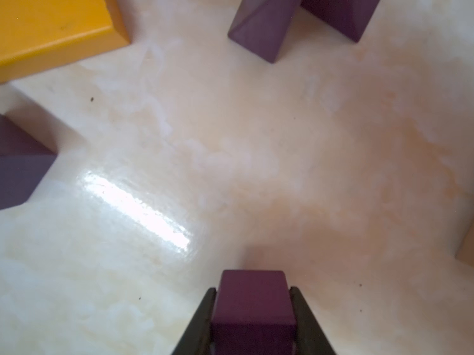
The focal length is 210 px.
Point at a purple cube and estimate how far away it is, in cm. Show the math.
Location: (254, 318)
Edges: (211, 323), (296, 323)
Apparent size = 296 - 211 = 85 px
True size ≈ 2.8 cm
Depth = focal length * true size / apparent size = 210 * 2.8 / 85 = 6.9 cm
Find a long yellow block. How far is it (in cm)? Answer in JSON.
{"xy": [10, 36], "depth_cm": 8.6}
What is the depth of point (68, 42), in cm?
8.9
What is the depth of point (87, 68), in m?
0.103
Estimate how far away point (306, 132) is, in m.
0.113
